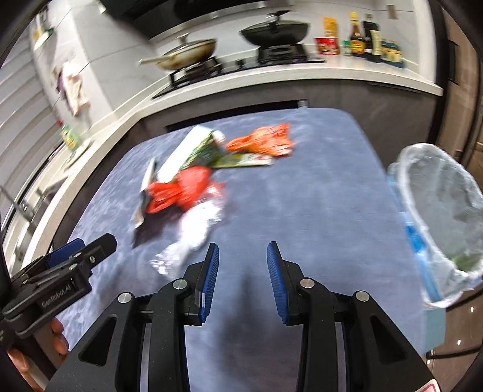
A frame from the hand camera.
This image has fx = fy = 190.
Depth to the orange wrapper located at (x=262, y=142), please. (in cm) 28.0 cm
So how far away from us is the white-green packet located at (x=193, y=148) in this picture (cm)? 26.2 cm
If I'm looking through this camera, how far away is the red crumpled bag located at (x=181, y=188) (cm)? 24.0 cm
